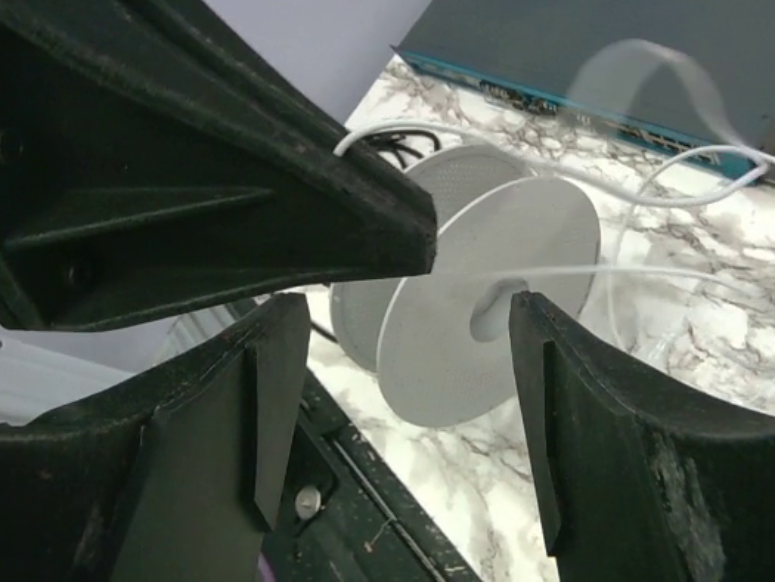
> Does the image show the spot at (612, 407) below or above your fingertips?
below
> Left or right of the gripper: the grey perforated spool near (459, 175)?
right
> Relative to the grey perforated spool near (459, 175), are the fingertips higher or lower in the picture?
lower
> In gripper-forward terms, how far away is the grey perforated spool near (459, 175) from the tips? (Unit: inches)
roughly 8.5 in
